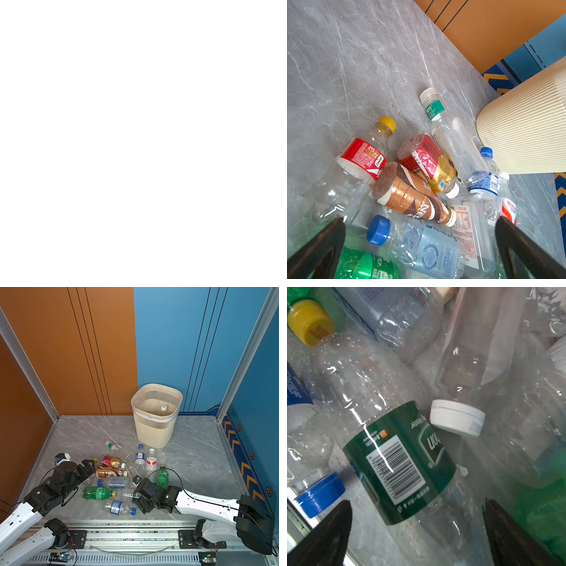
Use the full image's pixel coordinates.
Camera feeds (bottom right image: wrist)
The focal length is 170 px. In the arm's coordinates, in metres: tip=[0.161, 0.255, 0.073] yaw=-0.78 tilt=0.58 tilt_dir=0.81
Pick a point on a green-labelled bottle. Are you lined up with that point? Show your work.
Green-labelled bottle: pixel (399, 460)
Where the gripper would land: (416, 508)
Error right in the picture ≈ -0.009 m
Error up in the picture ≈ 0.026 m
Picture right, in the arm's axes = (cos(yaw), sin(yaw)) = (cos(-0.78), sin(-0.78)) = (0.711, -0.703)
Picture up, in the arm's axes = (-sin(yaw), cos(yaw)) = (0.703, 0.711)
Move = error right × picture right + error up × picture up = -0.009 × (0.711, -0.703) + 0.026 × (0.703, 0.711) = (0.012, 0.025) m
New position = tip + move = (0.161, 0.255) + (0.012, 0.025) = (0.173, 0.280) m
Distance to move = √(0.012² + 0.025²) = 0.028 m
Lined up (within 0.02 m)? 0.028 ≥ 0.02, so no
